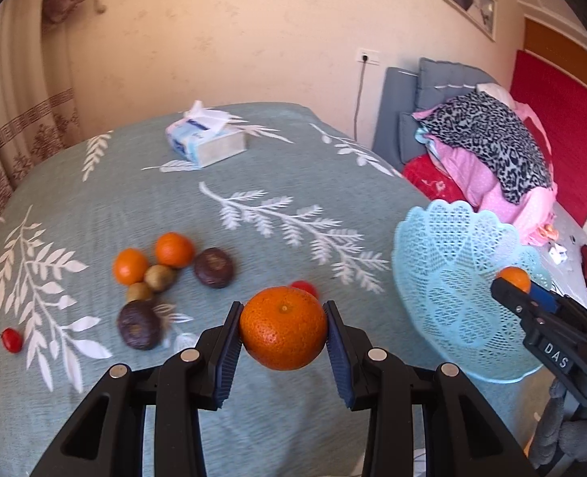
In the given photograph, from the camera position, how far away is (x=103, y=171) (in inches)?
13.44

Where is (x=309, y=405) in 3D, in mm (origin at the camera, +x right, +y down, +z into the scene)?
(13, 121, 151)

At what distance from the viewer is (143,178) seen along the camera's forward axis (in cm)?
32.9

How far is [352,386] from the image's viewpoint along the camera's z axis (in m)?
0.065

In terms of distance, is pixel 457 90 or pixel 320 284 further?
pixel 457 90

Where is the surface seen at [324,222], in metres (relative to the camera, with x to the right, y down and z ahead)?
(0.037, -0.019, 0.296)

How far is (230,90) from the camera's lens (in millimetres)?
991

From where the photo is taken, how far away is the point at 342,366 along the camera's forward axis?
0.245 ft

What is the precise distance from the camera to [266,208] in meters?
0.304

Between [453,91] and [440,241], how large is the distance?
1.622 metres

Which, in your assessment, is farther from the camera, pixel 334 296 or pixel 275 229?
pixel 275 229

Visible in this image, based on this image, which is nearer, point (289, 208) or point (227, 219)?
point (227, 219)

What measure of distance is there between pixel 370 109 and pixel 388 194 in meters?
1.354

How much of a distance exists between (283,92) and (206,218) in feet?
3.608

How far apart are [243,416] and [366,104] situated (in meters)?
1.639

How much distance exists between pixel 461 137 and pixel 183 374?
4.983ft

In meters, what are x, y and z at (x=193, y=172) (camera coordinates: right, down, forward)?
(-0.151, -0.102, 0.347)

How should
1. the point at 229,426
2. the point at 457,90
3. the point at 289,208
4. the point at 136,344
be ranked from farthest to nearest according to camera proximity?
the point at 457,90 > the point at 289,208 > the point at 136,344 > the point at 229,426

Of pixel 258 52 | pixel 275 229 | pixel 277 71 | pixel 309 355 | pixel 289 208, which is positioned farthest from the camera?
pixel 277 71

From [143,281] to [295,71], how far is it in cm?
124.2

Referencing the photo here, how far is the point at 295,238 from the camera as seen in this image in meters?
0.273

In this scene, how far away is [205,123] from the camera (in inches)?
14.29

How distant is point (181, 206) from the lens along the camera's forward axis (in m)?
0.294
